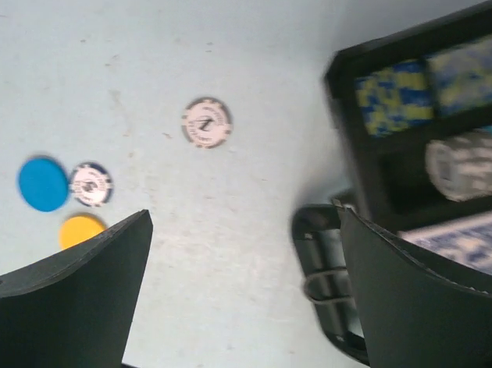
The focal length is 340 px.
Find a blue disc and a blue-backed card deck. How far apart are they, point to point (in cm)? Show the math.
Blue disc: pixel (42, 177), depth ≈ 30.7 cm
Blue-backed card deck: pixel (479, 239), depth ≈ 20.7 cm
Difference across the image ≈ 33.4 cm
Depth difference = 30.7 - 20.7 = 10.0 cm
Total distance = √(difference across the image² + depth difference²) = √(33.4² + 10.0²) = 34.9 cm
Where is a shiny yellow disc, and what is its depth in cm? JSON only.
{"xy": [81, 227], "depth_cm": 31.2}
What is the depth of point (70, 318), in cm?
8.1
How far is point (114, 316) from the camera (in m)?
0.11
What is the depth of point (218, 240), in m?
0.30
